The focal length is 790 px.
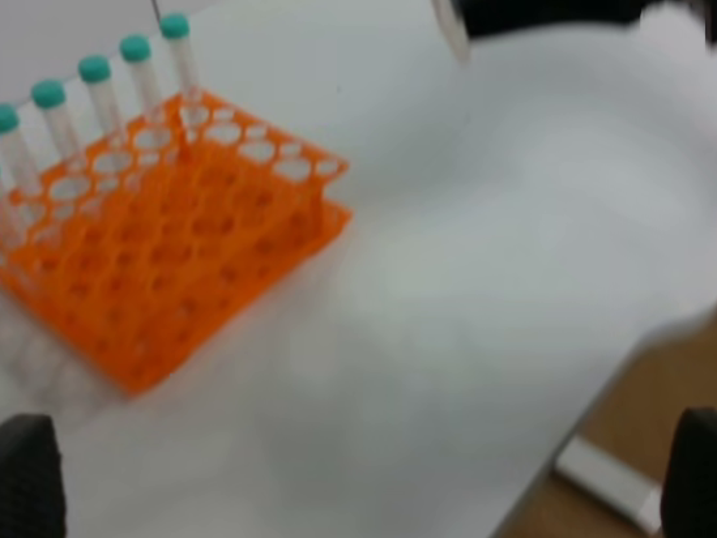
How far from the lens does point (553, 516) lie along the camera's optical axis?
1227 mm

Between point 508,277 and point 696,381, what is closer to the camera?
point 508,277

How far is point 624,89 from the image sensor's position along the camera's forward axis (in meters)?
0.735

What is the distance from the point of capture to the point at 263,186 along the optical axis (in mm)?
583

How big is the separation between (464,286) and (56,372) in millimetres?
281

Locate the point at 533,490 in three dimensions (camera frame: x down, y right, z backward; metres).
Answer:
(0.127, 0.100, -0.458)

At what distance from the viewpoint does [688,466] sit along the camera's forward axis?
0.117 meters

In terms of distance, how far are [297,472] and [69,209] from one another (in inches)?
10.26

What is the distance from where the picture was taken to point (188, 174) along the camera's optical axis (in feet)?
1.976

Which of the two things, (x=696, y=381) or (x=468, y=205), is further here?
(x=696, y=381)

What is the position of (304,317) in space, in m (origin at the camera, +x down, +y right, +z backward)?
(0.034, -0.037, -0.545)

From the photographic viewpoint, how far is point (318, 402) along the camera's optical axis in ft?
1.613

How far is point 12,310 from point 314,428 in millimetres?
243

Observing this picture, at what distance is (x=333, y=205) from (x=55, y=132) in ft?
0.681

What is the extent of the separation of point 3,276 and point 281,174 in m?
0.221

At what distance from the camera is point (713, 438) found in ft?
0.362

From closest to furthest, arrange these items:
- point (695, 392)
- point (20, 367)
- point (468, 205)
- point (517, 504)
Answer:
point (517, 504) → point (20, 367) → point (468, 205) → point (695, 392)

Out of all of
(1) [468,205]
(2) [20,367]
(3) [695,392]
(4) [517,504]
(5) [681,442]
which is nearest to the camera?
(5) [681,442]

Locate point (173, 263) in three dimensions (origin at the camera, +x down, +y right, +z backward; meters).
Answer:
(-0.004, -0.124, -0.528)

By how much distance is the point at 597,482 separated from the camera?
124.4 centimetres

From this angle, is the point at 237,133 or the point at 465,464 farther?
the point at 237,133

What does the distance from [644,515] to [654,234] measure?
0.757 m

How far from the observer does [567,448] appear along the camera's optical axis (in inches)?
18.92
